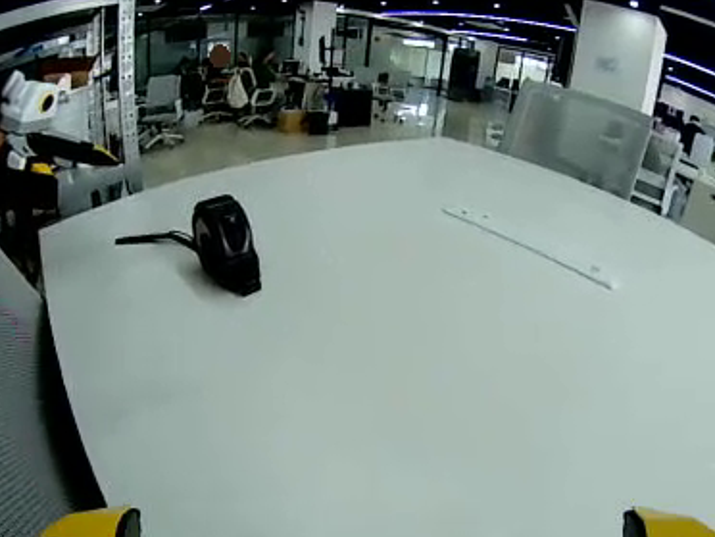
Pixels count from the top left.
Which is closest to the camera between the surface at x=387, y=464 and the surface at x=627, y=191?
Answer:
the surface at x=387, y=464
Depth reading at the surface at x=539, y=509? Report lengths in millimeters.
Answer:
~216 mm
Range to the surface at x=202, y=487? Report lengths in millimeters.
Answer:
~222 mm
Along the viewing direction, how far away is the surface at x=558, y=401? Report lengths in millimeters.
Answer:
~305 mm
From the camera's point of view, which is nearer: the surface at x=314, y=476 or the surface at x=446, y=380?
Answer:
the surface at x=314, y=476
